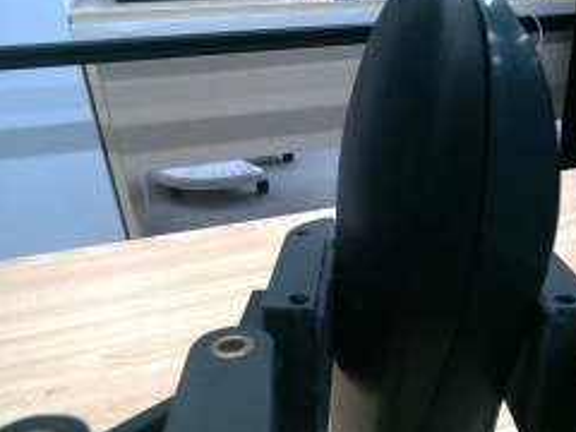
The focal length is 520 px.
What distance is there between point (327, 1) and the raised rounded top cover at pixel (445, 186)? Roughly is fine.
Answer:
150 centimeters
What distance is there between point (18, 212) and point (438, 135)? Roughly is fine.
Answer:
155 centimeters
What distance is there between point (195, 49) and point (42, 394)? Roughly is fine.
Answer:
86 centimeters
